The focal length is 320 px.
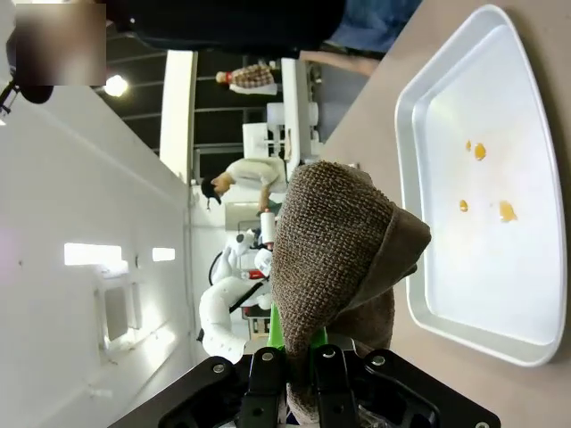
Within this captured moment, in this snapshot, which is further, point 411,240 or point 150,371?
point 150,371

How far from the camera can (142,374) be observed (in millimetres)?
3173

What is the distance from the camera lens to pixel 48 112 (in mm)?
1911

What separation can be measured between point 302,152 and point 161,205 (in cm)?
320.6

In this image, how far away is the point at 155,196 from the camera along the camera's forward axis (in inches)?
170.45

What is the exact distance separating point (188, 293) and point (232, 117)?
3.303 meters

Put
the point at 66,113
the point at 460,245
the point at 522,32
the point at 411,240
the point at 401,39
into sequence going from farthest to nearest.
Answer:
the point at 66,113 > the point at 401,39 > the point at 460,245 > the point at 522,32 > the point at 411,240

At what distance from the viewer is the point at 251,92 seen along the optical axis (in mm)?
5149

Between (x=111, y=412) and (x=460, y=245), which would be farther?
(x=111, y=412)

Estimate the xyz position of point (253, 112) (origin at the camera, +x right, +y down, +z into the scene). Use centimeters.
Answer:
(-60.7, -202.2, 592.0)

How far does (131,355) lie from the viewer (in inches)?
119.61

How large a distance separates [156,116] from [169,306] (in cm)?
326.4

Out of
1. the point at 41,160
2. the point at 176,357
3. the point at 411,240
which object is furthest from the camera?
the point at 176,357

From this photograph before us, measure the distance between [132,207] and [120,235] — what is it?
48.0cm

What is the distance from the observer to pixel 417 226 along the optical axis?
0.118 m

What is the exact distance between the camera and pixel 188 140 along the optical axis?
17.744 ft

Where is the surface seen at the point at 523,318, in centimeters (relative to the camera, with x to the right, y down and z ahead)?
(23.8, 9.9, 25.5)

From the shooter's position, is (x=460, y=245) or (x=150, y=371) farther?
(x=150, y=371)

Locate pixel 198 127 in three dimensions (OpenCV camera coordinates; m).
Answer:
(-1.638, -1.738, 5.799)

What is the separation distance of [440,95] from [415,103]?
69 millimetres

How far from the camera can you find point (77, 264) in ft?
7.539

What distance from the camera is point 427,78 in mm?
395

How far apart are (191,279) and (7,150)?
404.0cm
